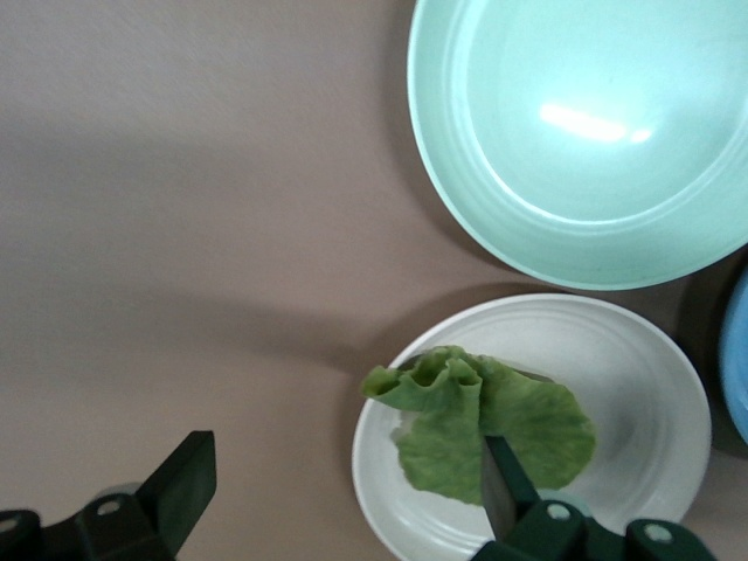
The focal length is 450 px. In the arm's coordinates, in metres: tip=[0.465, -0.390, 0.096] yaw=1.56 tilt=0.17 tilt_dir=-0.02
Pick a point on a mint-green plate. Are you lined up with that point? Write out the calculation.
Mint-green plate: at (580, 125)
Going straight down, the gripper lands at: (359, 349)
Gap right in the picture ≈ 0.111 m
Gap up in the picture ≈ 0.119 m
Picture right, in the arm's axes = (cos(yaw), sin(yaw)) = (cos(1.56), sin(1.56)) = (0.011, 1.000)
Picture up, in the arm's axes = (-sin(yaw), cos(yaw)) = (-1.000, 0.011)
Move = gap right × picture right + gap up × picture up = 0.111 × (0.011, 1.000) + 0.119 × (-1.000, 0.011) = (-0.118, 0.112) m
Goal = tip + move = (0.465, -0.390) + (-0.118, 0.112) = (0.347, -0.278) m
Length of the move = √((-0.118)² + 0.112²) = 0.163 m
Lined up (within 0.02 m)? 0.163 ≥ 0.02, so no
